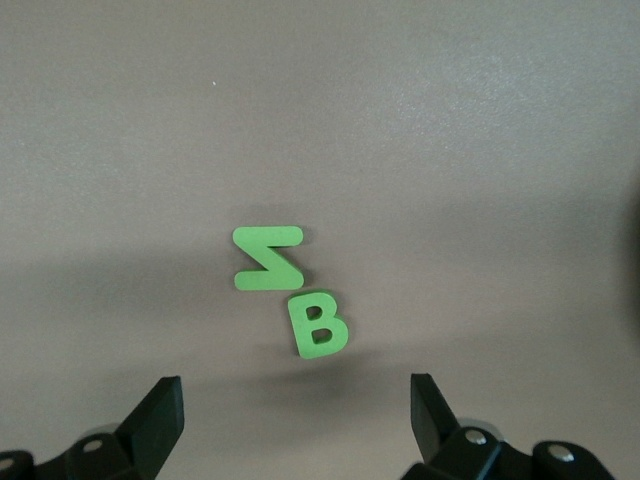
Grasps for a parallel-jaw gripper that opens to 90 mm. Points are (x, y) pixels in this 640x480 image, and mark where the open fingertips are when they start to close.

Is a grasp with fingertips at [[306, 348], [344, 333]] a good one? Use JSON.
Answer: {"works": false, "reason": "too_narrow"}

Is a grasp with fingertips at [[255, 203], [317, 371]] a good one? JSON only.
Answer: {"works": true}

